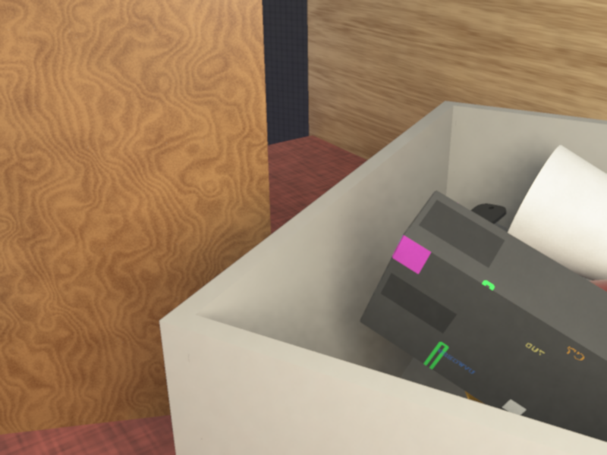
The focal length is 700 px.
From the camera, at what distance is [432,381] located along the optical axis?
23.48 inches

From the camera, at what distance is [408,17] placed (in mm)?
938

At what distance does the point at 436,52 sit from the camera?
0.911m

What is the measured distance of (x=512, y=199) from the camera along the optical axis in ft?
1.931

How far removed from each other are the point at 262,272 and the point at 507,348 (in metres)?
0.124

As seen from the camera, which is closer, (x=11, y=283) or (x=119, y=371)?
(x=11, y=283)

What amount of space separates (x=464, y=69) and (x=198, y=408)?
0.683 meters

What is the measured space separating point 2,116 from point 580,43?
1.886 feet

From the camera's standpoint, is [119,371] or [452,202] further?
[119,371]

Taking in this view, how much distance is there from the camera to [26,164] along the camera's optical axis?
18.15 inches

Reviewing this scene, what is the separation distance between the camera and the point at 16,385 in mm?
533

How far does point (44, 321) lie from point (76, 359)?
40mm

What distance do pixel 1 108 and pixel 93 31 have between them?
0.256 feet

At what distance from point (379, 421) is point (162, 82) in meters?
0.282

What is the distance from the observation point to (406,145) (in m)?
0.497

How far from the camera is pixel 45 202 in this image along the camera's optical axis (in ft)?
1.556

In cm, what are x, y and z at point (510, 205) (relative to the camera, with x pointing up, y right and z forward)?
(1.8, 17.6, 59.2)

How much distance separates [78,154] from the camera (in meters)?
0.463

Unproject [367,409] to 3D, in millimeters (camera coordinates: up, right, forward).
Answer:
(-67, 24, 257)

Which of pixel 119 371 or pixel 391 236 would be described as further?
pixel 119 371

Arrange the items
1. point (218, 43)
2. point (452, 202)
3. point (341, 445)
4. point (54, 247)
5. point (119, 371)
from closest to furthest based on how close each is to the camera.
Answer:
1. point (341, 445)
2. point (452, 202)
3. point (218, 43)
4. point (54, 247)
5. point (119, 371)

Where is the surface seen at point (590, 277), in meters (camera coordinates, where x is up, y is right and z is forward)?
(-0.035, 0.200, 0.484)

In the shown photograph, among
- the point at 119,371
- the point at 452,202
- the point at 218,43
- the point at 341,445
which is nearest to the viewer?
the point at 341,445
